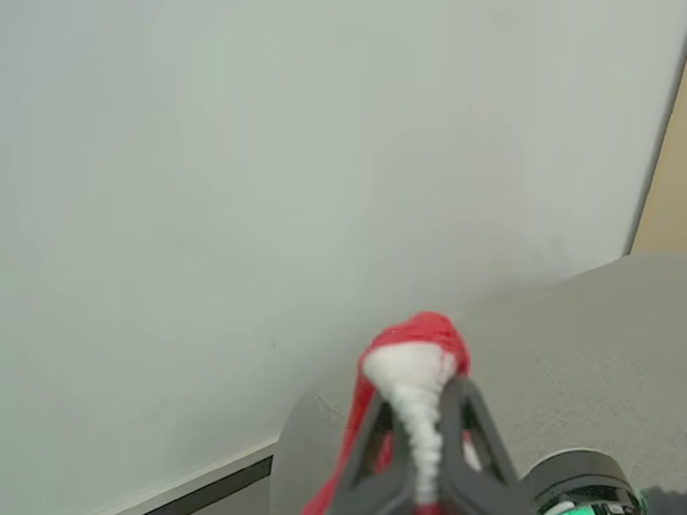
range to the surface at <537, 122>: 123 cm
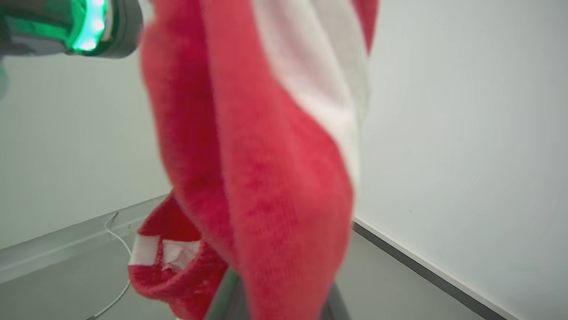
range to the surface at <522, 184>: 38 cm
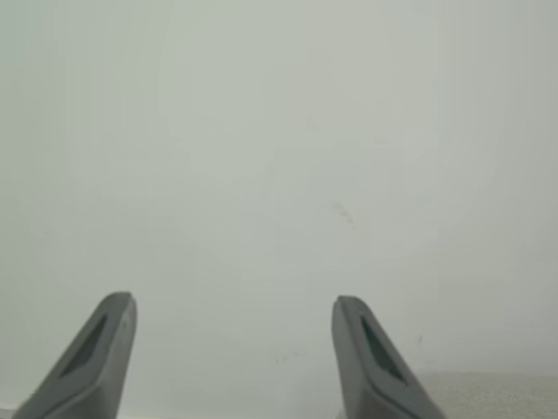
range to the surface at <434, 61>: 68 cm
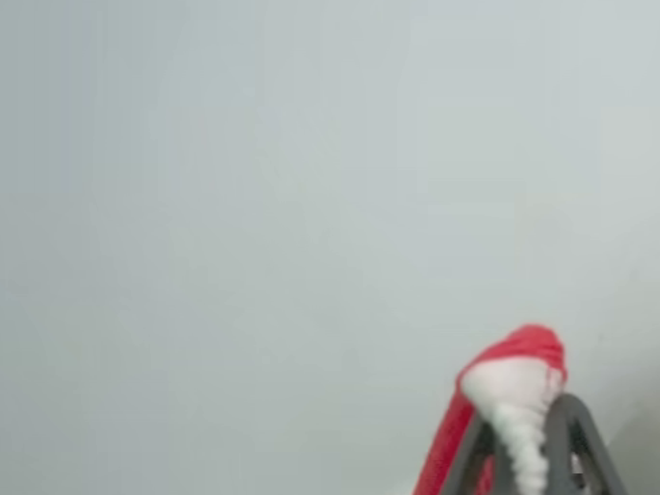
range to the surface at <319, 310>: 72 cm
